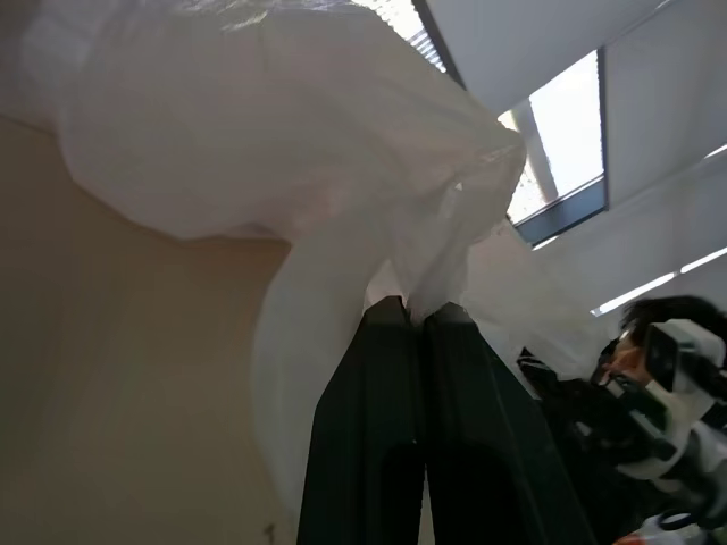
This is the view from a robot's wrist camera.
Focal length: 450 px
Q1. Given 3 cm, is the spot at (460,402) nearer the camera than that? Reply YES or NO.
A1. NO

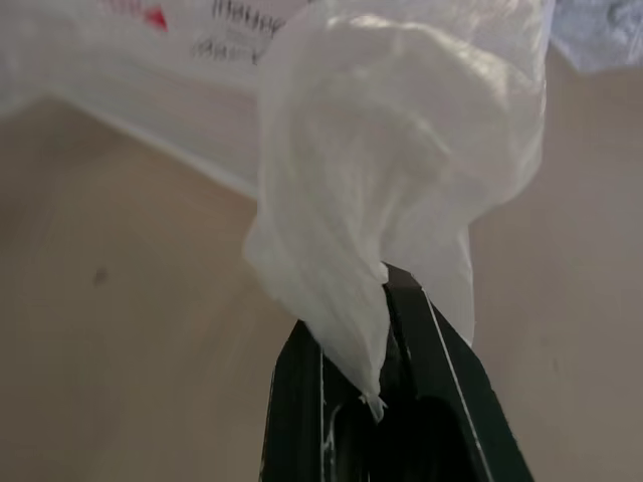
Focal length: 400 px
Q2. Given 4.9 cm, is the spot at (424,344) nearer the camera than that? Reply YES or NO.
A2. NO

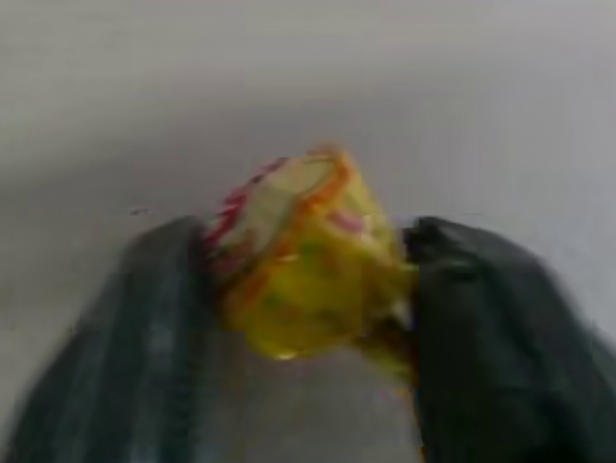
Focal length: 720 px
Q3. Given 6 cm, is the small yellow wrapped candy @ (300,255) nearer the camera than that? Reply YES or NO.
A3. NO

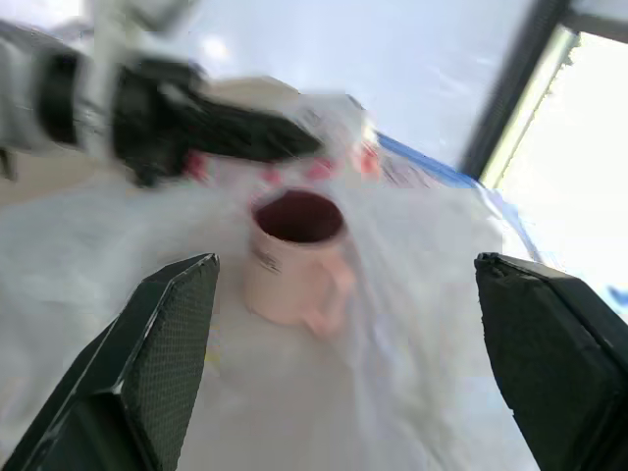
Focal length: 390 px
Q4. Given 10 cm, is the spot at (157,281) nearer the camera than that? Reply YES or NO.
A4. YES

